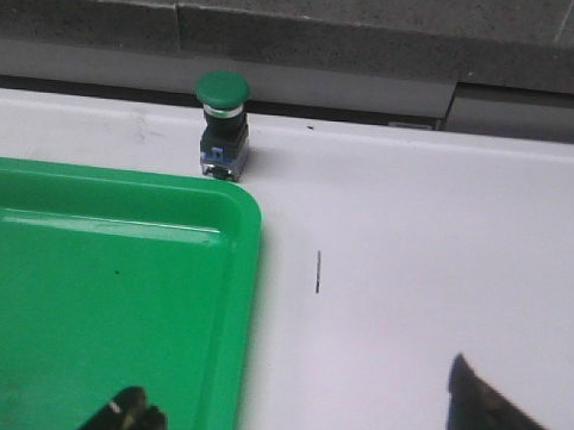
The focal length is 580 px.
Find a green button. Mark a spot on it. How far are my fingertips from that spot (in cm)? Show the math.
Where the fingertips would meet: pixel (305, 425), depth ~ 11.7 cm
Green button: pixel (220, 88), depth ~ 41.6 cm
Ahead = object depth - fingertip depth = 41.6 - 11.7 = 29.9 cm
Right of the fingertips ~ -5.2 cm
Down from the fingertips ~ -15.7 cm
Straight-line distance = sqrt(ahead**2 + right**2 + down**2) = sqrt(29.9**2 + (-5.2)**2 + (-15.7)**2) = 34.2 cm
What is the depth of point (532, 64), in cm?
45.0
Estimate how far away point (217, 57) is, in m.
0.473
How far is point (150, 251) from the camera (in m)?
0.414
